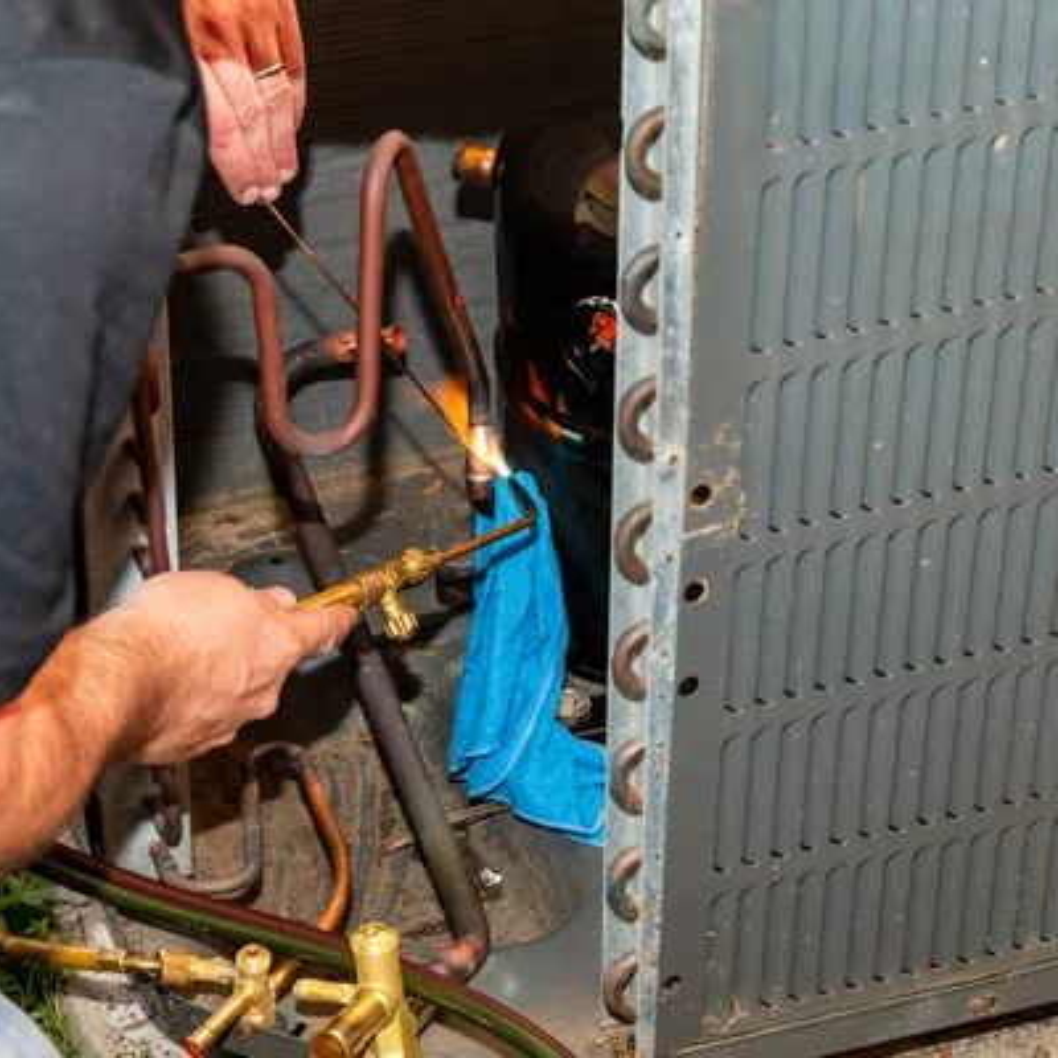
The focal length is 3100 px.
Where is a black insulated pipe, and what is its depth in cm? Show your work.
Position in the image: (379, 691)
Edges: (289, 353), (469, 977)
Size in the image = √((469 − 289)² + (977 − 353)²) = 649 px
Real size ≈ 40.3 cm
Distance from the camera = focal length × real size ÷ size in the image = 3100 × 40.3 ÷ 649 = 192.5 cm
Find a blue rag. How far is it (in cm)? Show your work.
Position in the image: (525, 686)
Edges: (498, 480), (543, 826)
Size in the image = √((543 − 498)² + (826 − 480)²) = 349 px
Real size ≈ 22.2 cm
Distance from the camera = focal length × real size ÷ size in the image = 3100 × 22.2 ÷ 349 = 197.2 cm
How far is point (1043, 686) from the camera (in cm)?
164.1
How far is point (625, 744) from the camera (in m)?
1.588
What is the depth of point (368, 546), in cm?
228.8
